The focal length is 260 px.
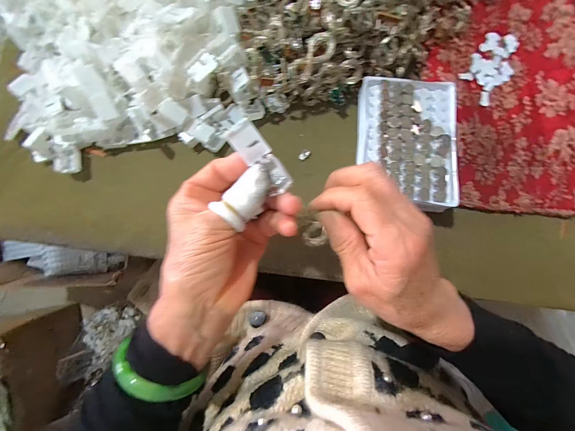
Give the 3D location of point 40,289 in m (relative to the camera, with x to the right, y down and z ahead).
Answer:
(-0.898, 0.270, 0.957)

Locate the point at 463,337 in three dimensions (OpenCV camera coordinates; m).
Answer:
(0.125, 0.087, 0.188)

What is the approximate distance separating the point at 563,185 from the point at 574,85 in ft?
0.35

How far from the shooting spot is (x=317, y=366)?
19.8 cm

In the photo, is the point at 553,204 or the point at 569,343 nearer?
the point at 553,204

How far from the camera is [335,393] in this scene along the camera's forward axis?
19.0 centimetres

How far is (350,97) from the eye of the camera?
30.2cm

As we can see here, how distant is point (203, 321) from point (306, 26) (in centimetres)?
28.3

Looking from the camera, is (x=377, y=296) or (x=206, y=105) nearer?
(x=377, y=296)

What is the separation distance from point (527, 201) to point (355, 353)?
253 mm

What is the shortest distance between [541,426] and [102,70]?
50.5 centimetres

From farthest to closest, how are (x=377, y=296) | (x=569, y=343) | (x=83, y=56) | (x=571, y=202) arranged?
1. (x=569, y=343)
2. (x=571, y=202)
3. (x=83, y=56)
4. (x=377, y=296)

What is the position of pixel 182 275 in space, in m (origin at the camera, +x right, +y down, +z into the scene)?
(-0.064, 0.036, 0.160)

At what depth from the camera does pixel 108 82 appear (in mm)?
268

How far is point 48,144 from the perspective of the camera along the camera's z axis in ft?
0.88

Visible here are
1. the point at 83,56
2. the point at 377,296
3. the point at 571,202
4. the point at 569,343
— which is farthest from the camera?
the point at 569,343

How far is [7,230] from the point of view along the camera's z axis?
26.5cm

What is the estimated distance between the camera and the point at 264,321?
318mm

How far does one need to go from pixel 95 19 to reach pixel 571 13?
1.578 ft

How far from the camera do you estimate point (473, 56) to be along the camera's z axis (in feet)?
1.00

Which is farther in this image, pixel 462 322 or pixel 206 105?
pixel 206 105

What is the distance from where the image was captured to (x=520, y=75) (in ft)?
0.98

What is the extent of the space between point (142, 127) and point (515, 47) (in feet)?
1.38
